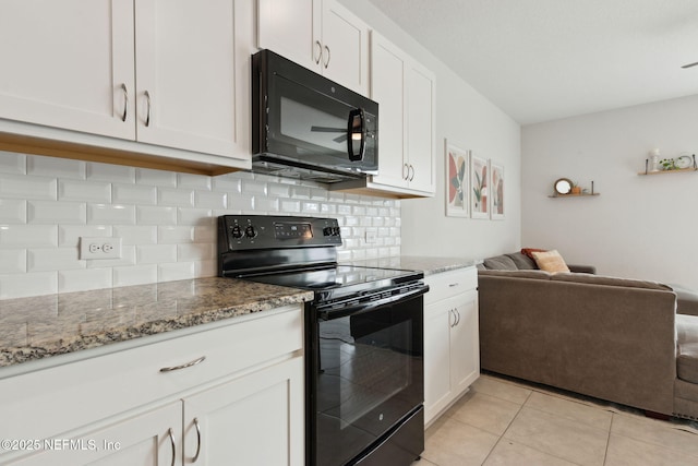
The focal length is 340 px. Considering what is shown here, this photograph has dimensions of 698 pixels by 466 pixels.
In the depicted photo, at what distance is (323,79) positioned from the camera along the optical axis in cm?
163

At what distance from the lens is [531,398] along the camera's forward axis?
2414mm

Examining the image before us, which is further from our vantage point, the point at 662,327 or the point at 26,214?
the point at 662,327

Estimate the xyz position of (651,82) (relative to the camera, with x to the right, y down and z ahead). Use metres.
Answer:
(3.30, -1.64, 3.77)

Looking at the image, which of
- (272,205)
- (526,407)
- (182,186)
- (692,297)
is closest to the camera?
(182,186)

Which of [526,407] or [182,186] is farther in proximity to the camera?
[526,407]

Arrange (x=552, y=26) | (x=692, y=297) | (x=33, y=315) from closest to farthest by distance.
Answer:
(x=33, y=315)
(x=552, y=26)
(x=692, y=297)

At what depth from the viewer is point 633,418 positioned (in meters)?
2.16

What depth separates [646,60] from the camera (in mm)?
3273

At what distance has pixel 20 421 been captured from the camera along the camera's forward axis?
0.65m

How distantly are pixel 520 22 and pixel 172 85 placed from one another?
8.77ft

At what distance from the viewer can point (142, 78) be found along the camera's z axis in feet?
3.56

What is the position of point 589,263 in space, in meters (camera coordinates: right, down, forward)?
(3.33, 0.42, 4.77)

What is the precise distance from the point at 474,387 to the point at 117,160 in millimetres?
2655

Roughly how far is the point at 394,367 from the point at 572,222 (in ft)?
14.8

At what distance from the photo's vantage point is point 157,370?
2.74 ft

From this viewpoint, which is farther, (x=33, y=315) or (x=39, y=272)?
(x=39, y=272)

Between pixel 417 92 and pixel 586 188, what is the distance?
3.78 metres

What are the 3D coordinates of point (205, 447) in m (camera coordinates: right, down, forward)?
(-0.38, 0.57, 0.92)

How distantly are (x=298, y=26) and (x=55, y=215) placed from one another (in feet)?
4.01

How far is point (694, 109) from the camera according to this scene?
13.6ft

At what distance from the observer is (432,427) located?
209cm

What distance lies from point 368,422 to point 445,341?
846 mm
